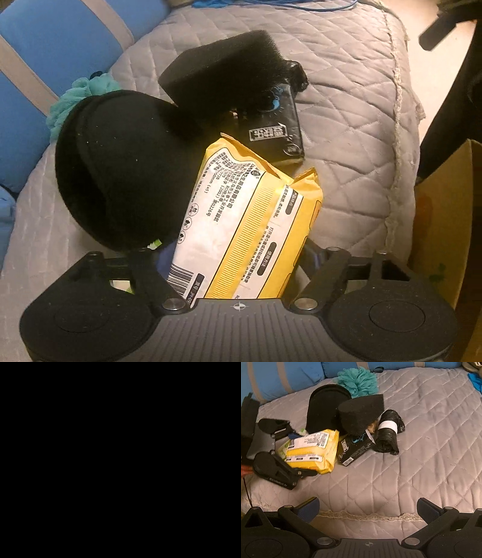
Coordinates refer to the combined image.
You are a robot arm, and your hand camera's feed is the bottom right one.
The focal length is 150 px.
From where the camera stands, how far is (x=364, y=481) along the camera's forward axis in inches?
10.56

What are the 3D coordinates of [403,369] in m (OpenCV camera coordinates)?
(0.151, -0.339, 0.463)

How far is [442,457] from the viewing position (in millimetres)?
247

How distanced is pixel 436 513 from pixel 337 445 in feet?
0.78

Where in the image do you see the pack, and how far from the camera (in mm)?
[313, 450], 280 mm

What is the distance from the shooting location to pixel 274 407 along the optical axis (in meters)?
0.63

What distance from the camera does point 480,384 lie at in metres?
0.33

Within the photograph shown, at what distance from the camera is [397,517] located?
0.761ft

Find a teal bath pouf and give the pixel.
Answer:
(359,382)

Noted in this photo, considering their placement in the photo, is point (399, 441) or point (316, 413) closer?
point (399, 441)

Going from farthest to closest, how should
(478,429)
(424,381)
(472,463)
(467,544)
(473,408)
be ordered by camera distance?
1. (424,381)
2. (473,408)
3. (478,429)
4. (472,463)
5. (467,544)

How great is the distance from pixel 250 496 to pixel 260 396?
60.1 centimetres

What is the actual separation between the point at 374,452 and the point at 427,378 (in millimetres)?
328

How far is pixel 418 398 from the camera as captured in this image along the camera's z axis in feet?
1.17

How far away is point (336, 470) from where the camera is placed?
297 mm

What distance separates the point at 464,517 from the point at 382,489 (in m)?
0.18

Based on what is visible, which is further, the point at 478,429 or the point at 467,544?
the point at 478,429

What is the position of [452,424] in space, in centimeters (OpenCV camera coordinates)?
(20.1, -8.0, 28.1)

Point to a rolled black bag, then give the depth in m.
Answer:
[389, 431], 0.266 m

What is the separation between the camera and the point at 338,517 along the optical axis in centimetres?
26.0
